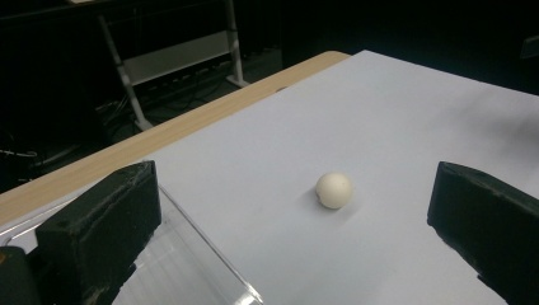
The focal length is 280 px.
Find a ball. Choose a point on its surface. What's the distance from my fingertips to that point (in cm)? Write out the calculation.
Where the fingertips would meet: at (293, 170), depth ~ 11.4 cm
Ball: at (333, 189), depth ~ 29.2 cm
Ahead = object depth - fingertip depth = 29.2 - 11.4 = 17.8 cm
Right of the fingertips ~ 5.8 cm
Down from the fingertips ~ 3.2 cm
Straight-line distance = sqrt(ahead**2 + right**2 + down**2) = sqrt(17.8**2 + 5.8**2 + 3.2**2) = 19.0 cm
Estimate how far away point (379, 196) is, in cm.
32.6
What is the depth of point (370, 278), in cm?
25.4
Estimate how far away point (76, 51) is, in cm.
131.8
